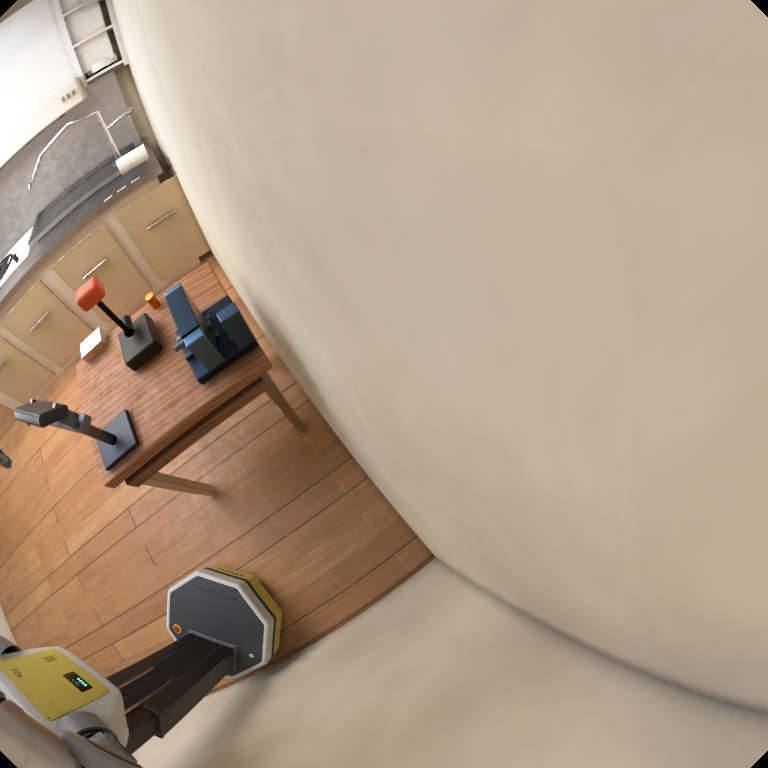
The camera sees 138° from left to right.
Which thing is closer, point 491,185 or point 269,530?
point 491,185

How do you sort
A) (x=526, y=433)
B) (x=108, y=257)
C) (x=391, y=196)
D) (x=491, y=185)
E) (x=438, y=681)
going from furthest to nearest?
(x=108, y=257)
(x=438, y=681)
(x=526, y=433)
(x=391, y=196)
(x=491, y=185)

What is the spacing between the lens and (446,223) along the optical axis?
0.131 metres

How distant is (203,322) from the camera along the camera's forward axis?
32.82 inches

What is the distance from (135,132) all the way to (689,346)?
9.824 feet

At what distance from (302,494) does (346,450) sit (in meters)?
0.322

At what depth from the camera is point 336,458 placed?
1589mm

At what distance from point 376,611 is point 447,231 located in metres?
1.523

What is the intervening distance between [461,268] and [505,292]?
26 millimetres

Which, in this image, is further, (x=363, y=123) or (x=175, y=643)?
(x=175, y=643)

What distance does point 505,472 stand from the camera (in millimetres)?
234

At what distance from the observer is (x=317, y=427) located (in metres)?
1.645

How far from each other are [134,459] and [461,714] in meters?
1.057

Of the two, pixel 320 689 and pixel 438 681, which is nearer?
pixel 438 681

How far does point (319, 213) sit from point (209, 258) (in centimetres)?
240.8

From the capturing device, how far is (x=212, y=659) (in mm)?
802

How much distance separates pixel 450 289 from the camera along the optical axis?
0.161 meters

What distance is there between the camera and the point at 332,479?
154.7 cm

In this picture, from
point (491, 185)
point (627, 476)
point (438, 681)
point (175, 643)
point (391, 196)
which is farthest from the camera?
point (175, 643)

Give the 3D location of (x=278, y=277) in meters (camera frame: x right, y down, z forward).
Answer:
(-0.182, -0.183, 0.510)

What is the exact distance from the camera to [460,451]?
0.290 metres

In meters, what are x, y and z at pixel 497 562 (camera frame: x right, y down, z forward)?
(0.183, 0.287, 0.438)

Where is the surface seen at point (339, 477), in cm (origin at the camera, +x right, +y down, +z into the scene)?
(-22.4, 47.0, 155.3)
